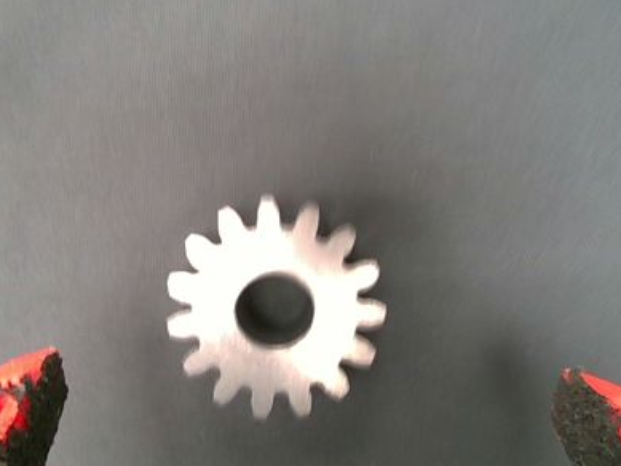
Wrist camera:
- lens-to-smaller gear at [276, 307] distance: 5.8 inches
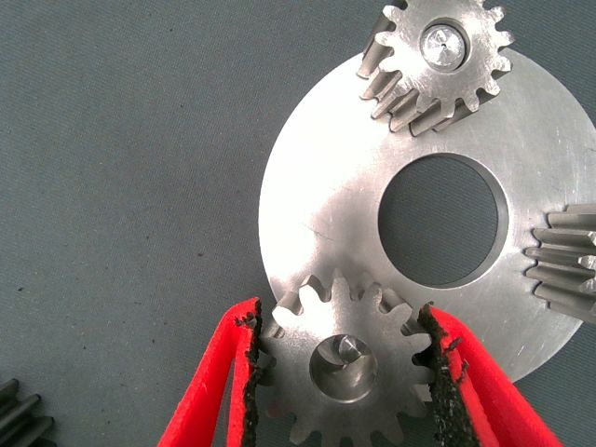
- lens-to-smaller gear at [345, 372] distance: 3.5 inches
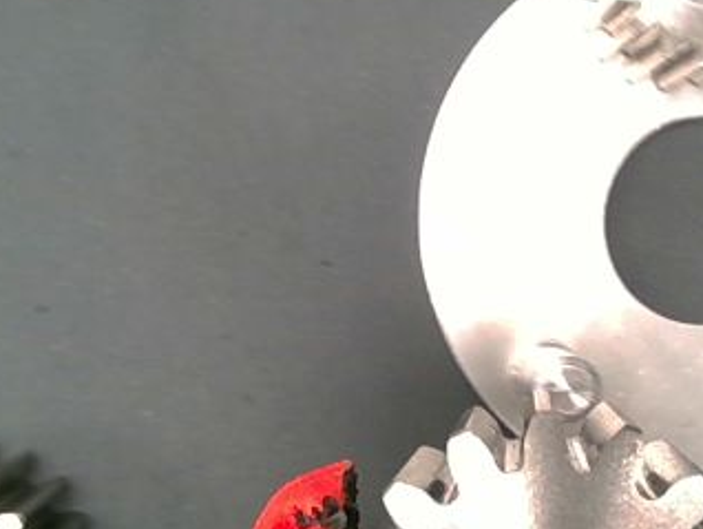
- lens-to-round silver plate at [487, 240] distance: 8.0 inches
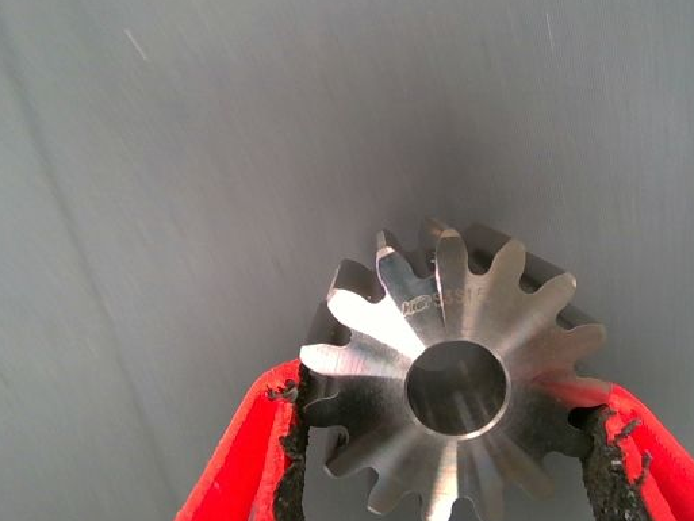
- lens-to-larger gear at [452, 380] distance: 3.2 inches
